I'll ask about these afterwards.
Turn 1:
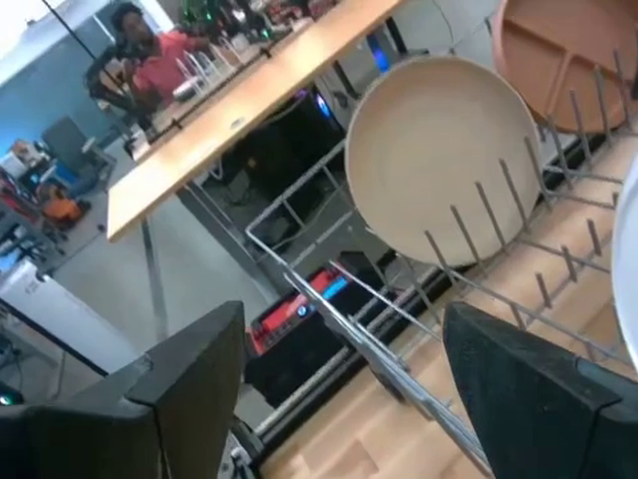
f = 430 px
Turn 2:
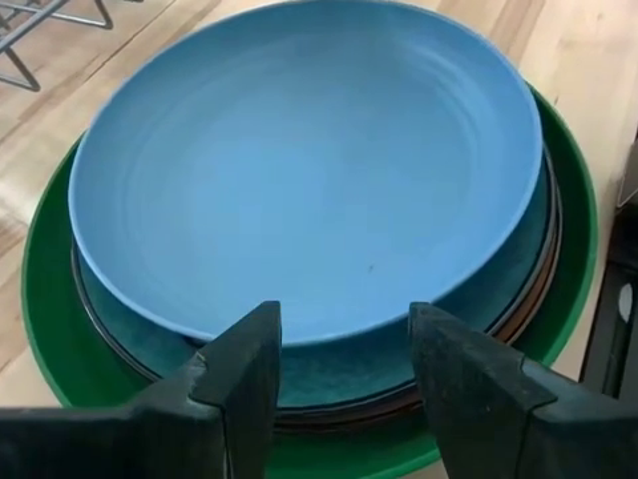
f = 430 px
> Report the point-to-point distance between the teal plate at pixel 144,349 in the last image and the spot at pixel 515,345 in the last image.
roughly 0.14 m
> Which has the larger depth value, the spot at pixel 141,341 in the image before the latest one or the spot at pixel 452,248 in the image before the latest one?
the spot at pixel 141,341 in the image before the latest one
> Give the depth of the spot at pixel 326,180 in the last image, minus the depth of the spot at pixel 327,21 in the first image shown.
-1.92 m
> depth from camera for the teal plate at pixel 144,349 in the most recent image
roughly 0.16 m
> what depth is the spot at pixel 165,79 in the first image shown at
roughly 2.57 m
